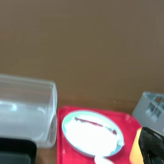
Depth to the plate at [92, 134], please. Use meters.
0.455 m from the camera.
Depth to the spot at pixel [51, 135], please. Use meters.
0.407 m from the camera.
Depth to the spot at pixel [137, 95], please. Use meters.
0.747 m from the camera.
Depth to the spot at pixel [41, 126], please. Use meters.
0.371 m from the camera.
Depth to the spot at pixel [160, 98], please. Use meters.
0.643 m from the camera.
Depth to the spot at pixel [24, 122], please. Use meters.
0.334 m from the camera.
